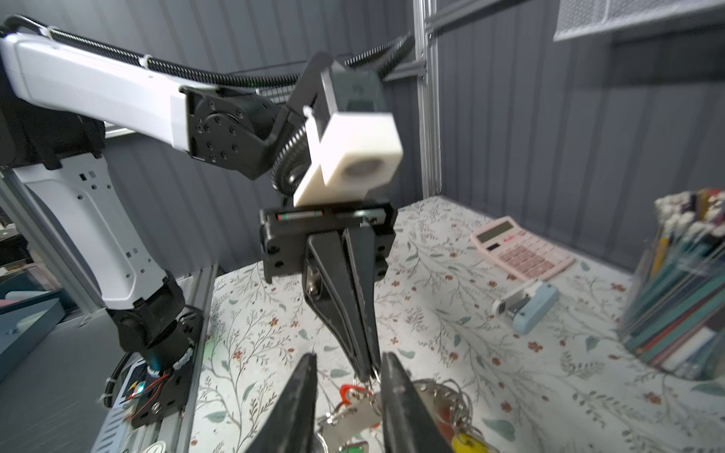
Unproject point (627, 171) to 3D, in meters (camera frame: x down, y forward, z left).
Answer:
(-0.077, 0.423, -0.465)

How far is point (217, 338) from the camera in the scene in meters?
0.478

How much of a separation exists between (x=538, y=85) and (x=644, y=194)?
256mm

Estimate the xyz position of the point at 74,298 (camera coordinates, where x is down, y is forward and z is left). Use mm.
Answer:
(179, 618, 667)

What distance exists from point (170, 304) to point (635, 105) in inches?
30.83

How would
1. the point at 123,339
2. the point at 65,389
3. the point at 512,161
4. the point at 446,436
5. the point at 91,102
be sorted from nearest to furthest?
the point at 446,436 < the point at 91,102 < the point at 123,339 < the point at 65,389 < the point at 512,161

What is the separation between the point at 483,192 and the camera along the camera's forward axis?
722 millimetres

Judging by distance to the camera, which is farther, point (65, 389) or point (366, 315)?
point (65, 389)

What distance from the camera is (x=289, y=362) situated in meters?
0.407

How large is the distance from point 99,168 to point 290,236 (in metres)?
0.332

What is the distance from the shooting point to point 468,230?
637 millimetres

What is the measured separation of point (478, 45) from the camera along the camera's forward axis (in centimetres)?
60.7

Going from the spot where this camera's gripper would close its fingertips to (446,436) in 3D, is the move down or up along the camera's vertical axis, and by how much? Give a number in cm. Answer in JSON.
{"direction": "down", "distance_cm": 5.8}

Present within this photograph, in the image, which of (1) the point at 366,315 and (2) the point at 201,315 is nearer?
(1) the point at 366,315

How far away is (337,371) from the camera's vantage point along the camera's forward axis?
37.8cm

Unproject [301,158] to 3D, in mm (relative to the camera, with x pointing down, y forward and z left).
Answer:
(-39, 169, 32)

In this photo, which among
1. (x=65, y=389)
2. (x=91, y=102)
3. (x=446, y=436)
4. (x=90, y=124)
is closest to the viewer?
(x=446, y=436)

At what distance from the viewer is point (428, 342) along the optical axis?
0.390 meters

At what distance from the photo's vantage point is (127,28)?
1.684 ft

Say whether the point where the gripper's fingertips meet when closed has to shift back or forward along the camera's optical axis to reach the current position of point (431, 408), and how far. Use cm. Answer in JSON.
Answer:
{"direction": "forward", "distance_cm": 4.9}

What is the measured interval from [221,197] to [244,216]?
0.076 meters

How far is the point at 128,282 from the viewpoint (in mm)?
351

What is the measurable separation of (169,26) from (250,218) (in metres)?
0.434

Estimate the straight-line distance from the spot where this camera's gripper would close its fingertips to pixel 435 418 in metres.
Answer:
0.086

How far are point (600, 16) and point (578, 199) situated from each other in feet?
1.010

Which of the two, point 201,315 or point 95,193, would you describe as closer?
point 95,193

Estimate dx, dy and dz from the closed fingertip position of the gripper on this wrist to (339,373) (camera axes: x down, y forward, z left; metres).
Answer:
(0.160, 0.280, 0.014)
